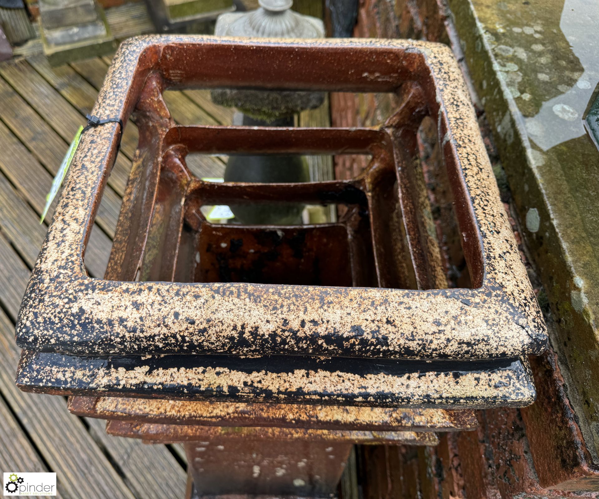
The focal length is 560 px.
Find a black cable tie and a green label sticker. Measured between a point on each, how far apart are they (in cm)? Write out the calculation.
Black cable tie: pixel (99, 121), depth ≈ 47.8 cm
Green label sticker: pixel (61, 173), depth ≈ 53.3 cm
Difference across the image ≈ 6.7 cm
Depth difference = 53.3 - 47.8 = 5.5 cm
Distance = √(difference across the image² + depth difference²) = √(6.7² + 5.5²) = 8.7 cm
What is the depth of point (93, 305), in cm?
39.1
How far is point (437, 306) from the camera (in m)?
0.398
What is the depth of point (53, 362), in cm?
41.6
